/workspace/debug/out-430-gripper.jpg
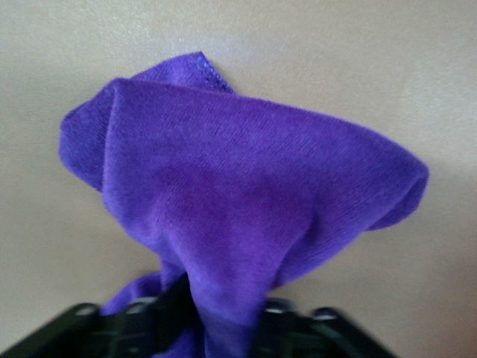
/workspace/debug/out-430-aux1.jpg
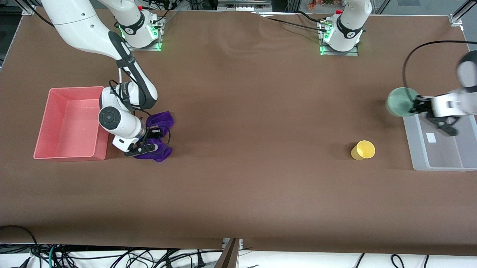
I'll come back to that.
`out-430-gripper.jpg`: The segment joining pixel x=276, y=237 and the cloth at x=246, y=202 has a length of 0.020 m.
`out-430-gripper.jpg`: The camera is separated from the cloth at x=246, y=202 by 0.124 m.
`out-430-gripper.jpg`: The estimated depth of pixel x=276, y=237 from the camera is 0.123 m.
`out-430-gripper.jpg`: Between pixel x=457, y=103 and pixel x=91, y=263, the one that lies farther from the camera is pixel x=91, y=263.
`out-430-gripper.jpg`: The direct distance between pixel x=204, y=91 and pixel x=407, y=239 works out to 0.127 m.
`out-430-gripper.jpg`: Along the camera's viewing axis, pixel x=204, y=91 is 0.120 m out.
